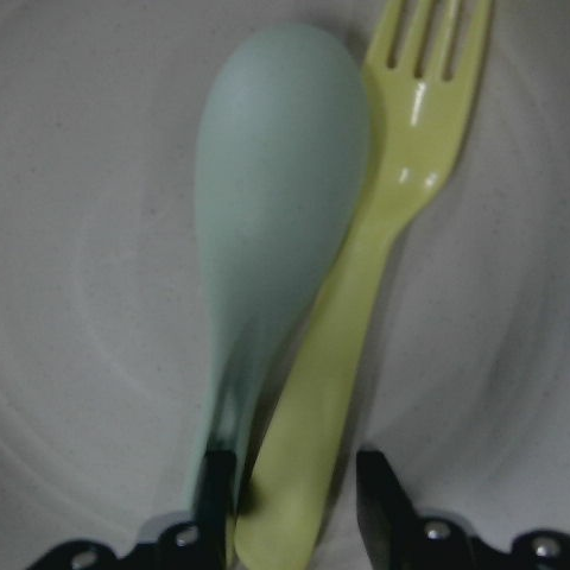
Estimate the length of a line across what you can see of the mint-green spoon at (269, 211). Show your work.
Physical size ≈ 10.9 cm
Edge pixels: (222, 448), (306, 26)
Apparent size = √((306 - 222)² + (448 - 26)²) = 430 px
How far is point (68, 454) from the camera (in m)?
0.163
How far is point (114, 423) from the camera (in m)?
0.160
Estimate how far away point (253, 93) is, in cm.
12.1
